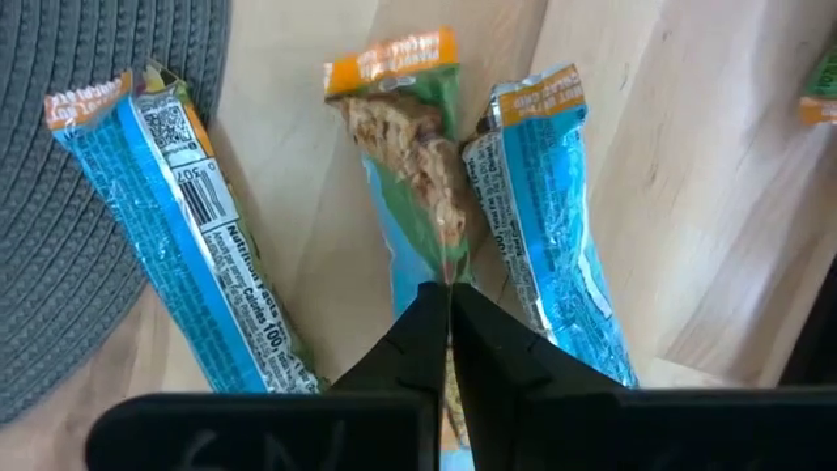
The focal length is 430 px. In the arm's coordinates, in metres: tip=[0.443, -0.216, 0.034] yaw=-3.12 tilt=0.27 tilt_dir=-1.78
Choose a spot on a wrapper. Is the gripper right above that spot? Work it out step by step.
Wrapper: at (445, 267)
Going straight down, the gripper lands at: (440, 275)
Error right in the picture ≈ -0.004 m
Error up in the picture ≈ 0.009 m
Picture right, in the arm's axes = (cos(yaw), sin(yaw)) = (cos(-3.12), sin(-3.12)) = (-1.000, -0.022)
Picture up, in the arm's axes = (-sin(yaw), cos(yaw)) = (0.022, -1.000)
Move = error right × picture right + error up × picture up = -0.004 × (-1.000, -0.022) + 0.009 × (0.022, -1.000) = (0.004, -0.009) m
Goal = tip + move = (0.443, -0.216) + (0.004, -0.009) = (0.447, -0.225) m
Distance to move = √(0.004² + (-0.009)²) = 0.010 m
Lined up (within 0.02 m)? 0.010 < 0.02, so yes
